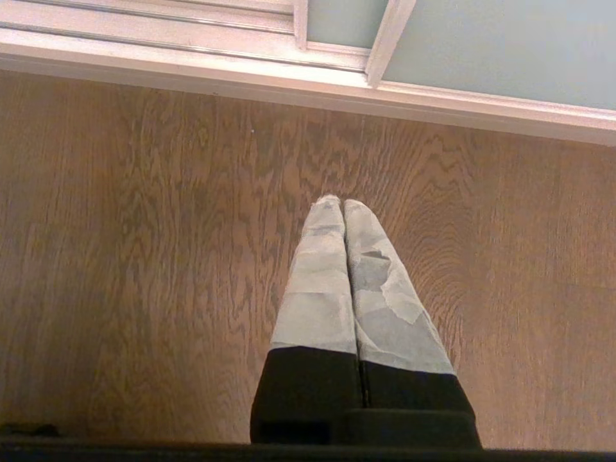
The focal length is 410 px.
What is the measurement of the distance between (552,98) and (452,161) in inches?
6.33

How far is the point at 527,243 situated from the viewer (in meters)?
0.672

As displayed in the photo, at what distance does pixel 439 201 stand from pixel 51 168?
60.8 centimetres

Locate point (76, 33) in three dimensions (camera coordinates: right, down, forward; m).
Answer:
(-0.328, -0.279, 0.570)

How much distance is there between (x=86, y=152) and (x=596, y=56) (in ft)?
2.275

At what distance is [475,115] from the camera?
649 millimetres

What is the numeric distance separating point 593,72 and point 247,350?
0.591 meters

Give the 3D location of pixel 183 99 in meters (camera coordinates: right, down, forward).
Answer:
(-0.196, -0.206, 0.640)

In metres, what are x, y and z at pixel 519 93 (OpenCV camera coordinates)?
(0.296, -0.193, 0.578)

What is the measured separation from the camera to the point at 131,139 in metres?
0.631

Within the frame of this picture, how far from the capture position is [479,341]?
65.0 cm

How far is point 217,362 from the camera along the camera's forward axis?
0.614 meters

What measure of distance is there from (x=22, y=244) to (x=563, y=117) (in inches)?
33.20

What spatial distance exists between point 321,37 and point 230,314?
41.8 cm

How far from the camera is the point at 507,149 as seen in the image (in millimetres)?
685

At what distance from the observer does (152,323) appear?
612 millimetres

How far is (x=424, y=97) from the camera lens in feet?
2.011

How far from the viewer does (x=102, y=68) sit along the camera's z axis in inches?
23.98

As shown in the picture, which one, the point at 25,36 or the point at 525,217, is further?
the point at 525,217
